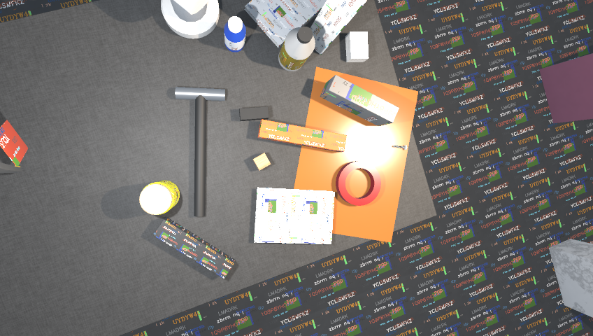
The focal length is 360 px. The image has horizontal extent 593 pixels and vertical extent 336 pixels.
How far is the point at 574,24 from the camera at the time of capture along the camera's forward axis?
82.38 inches

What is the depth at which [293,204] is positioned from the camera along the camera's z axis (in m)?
0.880

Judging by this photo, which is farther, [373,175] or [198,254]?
[373,175]

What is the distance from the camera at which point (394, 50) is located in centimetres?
190.0

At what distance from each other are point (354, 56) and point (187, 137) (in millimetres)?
447

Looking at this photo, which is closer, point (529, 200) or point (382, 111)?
point (382, 111)

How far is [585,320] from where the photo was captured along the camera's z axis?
214.2 centimetres

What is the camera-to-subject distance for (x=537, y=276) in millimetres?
2078

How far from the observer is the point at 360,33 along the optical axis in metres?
0.886

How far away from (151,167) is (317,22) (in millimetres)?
493

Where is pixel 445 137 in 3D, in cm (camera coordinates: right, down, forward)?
(80.5, -16.4, 196.1)

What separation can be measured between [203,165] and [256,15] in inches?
14.67

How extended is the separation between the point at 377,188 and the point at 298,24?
445mm

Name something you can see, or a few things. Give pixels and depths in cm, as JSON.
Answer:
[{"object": "cube", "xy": [261, 161], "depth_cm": 85.3}, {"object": "box", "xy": [301, 136], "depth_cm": 85.9}]

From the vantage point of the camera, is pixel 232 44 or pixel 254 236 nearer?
pixel 232 44

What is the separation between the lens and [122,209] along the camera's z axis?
829mm

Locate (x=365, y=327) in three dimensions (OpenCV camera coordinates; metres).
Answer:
(0.360, 0.834, 1.899)

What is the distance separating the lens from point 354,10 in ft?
2.116
